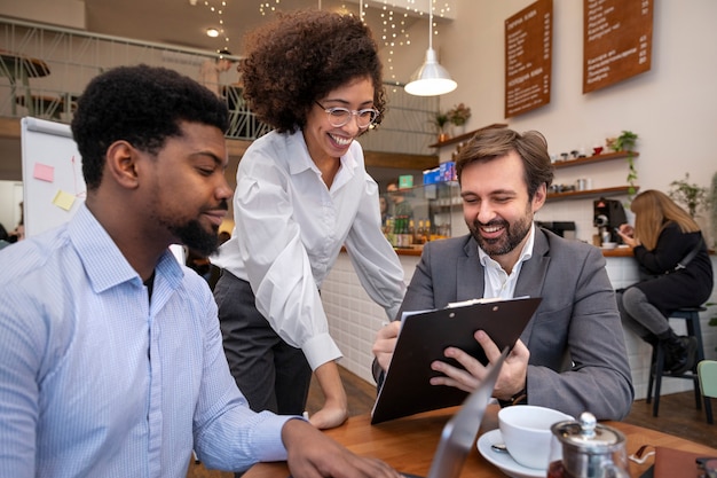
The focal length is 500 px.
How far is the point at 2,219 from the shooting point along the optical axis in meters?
11.2

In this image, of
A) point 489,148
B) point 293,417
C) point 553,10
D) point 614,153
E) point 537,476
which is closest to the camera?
point 537,476

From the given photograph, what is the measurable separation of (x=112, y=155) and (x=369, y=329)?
3.31m

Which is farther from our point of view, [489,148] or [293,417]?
[489,148]

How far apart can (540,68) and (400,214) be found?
2.90m

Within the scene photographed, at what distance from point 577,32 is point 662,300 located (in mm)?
3418

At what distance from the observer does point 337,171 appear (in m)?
1.56

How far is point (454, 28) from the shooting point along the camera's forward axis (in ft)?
25.1

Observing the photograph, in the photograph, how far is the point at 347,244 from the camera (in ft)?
5.64

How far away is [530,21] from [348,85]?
5538mm

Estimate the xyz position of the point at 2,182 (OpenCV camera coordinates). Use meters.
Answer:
(-7.98, -1.26, 11.15)

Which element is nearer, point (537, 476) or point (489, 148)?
point (537, 476)

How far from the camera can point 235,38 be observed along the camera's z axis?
9.28 meters

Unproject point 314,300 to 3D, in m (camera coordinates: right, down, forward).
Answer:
(-0.11, 0.15, 1.21)

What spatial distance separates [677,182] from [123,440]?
4794 mm

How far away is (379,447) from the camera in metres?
0.89

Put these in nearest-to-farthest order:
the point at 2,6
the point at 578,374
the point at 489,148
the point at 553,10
the point at 578,374 → the point at 489,148 → the point at 553,10 → the point at 2,6

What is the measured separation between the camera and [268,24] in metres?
1.57

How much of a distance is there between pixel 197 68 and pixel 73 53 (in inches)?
80.7

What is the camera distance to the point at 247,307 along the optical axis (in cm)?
147

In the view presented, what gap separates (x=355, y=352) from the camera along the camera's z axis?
4.21m

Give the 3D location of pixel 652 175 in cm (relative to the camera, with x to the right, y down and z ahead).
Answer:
(279, -60, 471)

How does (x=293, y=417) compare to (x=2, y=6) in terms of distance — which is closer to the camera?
(x=293, y=417)
